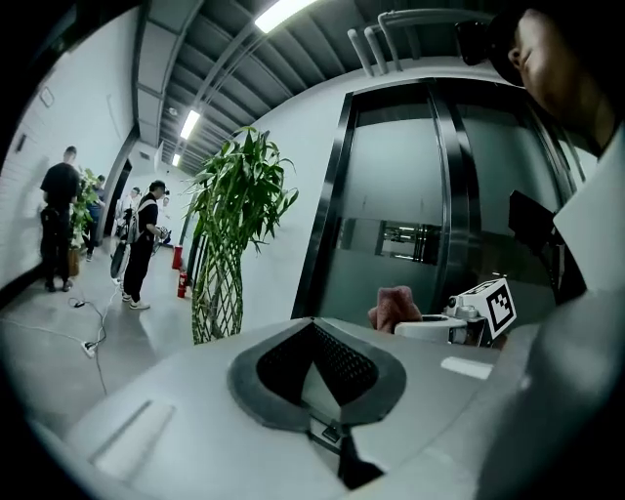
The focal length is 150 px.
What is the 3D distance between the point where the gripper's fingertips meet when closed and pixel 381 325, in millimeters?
135

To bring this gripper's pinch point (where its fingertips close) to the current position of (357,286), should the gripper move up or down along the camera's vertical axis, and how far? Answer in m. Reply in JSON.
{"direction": "down", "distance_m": 0.161}

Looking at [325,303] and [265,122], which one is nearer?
[325,303]

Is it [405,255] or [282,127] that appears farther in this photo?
[282,127]

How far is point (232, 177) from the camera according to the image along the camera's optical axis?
25.76 inches

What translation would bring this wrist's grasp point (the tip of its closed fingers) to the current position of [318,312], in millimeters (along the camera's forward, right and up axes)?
(741, 28, -344)

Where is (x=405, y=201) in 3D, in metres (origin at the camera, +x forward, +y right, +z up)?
(0.707, 0.505, 0.247)

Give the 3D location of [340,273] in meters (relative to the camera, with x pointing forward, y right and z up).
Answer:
(0.830, 0.158, -0.156)

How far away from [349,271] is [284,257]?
0.466 meters

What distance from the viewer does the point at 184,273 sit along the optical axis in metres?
1.987

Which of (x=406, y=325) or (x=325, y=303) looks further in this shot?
(x=325, y=303)

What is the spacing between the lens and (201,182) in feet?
2.216

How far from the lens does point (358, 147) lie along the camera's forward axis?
92.8 centimetres

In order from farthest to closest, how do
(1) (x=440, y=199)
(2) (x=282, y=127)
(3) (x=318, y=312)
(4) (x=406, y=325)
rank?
(2) (x=282, y=127), (3) (x=318, y=312), (1) (x=440, y=199), (4) (x=406, y=325)

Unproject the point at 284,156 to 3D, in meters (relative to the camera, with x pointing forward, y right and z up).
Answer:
(1.314, -0.279, 0.895)

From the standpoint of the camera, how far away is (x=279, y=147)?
4.638 ft

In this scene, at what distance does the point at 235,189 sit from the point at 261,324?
3.179ft

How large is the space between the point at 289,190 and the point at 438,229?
1.050 metres

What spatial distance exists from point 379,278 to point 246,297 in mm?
1081

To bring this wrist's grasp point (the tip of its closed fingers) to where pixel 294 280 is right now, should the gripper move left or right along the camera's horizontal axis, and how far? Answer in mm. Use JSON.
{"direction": "left", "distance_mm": 128}

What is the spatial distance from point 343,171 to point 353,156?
16.6 centimetres

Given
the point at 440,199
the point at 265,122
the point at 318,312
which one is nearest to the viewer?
the point at 440,199

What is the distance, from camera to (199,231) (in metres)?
0.835

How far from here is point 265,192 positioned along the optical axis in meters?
0.755

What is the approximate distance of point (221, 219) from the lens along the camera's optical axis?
736mm

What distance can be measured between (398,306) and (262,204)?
2.662 feet

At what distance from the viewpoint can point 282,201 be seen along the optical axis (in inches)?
32.63
